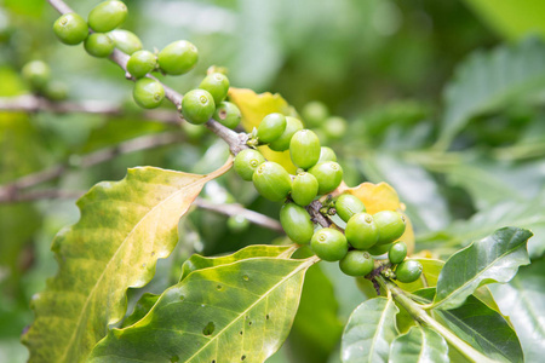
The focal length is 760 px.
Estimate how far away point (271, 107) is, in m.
0.319
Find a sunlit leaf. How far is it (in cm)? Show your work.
Pixel: (481, 265)
Edges: (434, 300), (531, 232)
Size in the image = sqrt((531 - 434)^2 + (300 - 232)^2) = 118 px
True size: about 4.2 cm
Distance = focal length * true size / size in the image = 760 * 4.2 / 118 = 27.1 cm
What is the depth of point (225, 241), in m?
0.415
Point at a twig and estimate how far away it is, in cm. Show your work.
Pixel: (241, 212)
Edges: (195, 200), (281, 226)
Size in the image = sqrt((281 - 195)^2 + (226 - 200)^2) = 90 px
True size: about 4.3 cm
Distance = focal length * true size / size in the image = 760 * 4.3 / 90 = 36.3 cm
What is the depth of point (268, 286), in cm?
27.4
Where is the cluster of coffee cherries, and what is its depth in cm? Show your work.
Pixel: (316, 185)
Edges: (256, 137), (413, 280)
Size in the image = sqrt((413 - 256)^2 + (280 - 137)^2) = 212 px
True size: about 7.7 cm
Distance = focal length * true size / size in the image = 760 * 7.7 / 212 = 27.6 cm
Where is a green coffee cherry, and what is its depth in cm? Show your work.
Pixel: (304, 149)
Edges: (304, 130), (305, 168)
Size in the image = sqrt((305 - 304)^2 + (168 - 130)^2) = 38 px
True size: about 1.4 cm
Distance = focal length * true size / size in the image = 760 * 1.4 / 38 = 28.0 cm
